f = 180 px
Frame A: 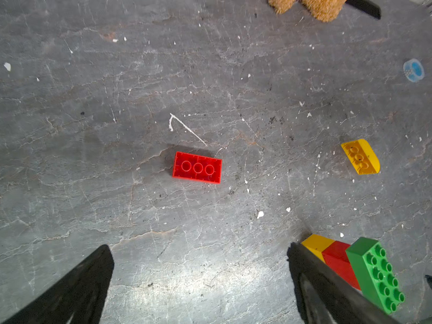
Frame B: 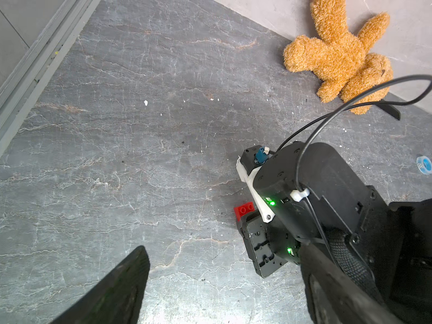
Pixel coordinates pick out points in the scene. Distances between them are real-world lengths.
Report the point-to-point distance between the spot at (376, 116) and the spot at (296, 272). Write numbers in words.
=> Fifty centimetres
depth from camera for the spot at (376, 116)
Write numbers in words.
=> Fifty-two centimetres
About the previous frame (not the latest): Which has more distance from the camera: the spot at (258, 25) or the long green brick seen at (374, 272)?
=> The spot at (258, 25)
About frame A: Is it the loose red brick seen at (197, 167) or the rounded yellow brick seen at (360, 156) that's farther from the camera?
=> The rounded yellow brick
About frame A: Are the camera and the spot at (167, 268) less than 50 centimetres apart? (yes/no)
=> Yes
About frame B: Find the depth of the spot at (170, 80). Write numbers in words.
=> Thirty-seven centimetres
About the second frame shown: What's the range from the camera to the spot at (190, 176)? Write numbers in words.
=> Thirty-three centimetres
